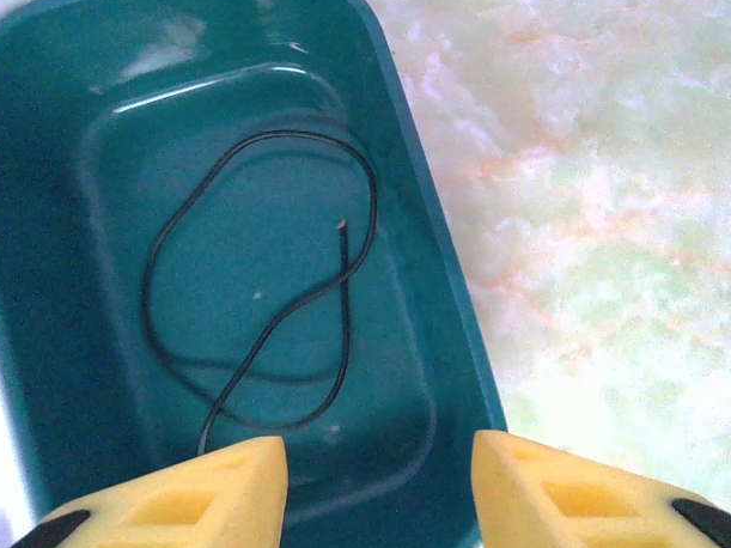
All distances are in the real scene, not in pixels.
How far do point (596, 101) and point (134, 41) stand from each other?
22.7 cm

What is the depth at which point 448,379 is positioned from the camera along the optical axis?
0.662 ft

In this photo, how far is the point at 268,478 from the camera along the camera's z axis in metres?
0.081

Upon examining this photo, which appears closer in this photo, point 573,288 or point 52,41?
point 52,41

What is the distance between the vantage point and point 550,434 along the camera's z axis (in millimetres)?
231

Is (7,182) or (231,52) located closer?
(7,182)

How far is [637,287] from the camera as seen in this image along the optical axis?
238 mm

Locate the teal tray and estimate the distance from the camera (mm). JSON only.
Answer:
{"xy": [248, 225], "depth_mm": 229}

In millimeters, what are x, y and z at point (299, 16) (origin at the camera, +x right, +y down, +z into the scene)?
(-28, -109, 196)

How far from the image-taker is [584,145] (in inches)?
9.58

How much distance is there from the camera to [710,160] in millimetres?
245

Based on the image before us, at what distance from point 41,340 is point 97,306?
0.039 metres

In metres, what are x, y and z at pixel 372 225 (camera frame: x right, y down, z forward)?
(0.004, -0.023, 0.226)

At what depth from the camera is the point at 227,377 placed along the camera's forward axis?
223 mm

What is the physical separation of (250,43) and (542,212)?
0.540ft

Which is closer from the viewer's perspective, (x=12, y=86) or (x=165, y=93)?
(x=12, y=86)

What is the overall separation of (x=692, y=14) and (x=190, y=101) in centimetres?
27.3

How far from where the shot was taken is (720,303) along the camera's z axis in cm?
24.0
